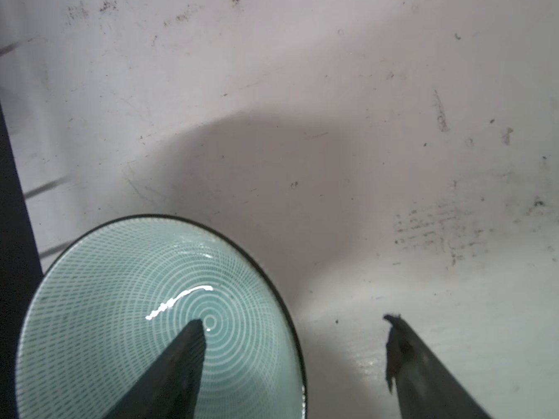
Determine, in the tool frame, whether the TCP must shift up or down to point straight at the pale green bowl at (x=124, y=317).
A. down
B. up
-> A
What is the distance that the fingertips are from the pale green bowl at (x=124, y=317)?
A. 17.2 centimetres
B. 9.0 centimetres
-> B
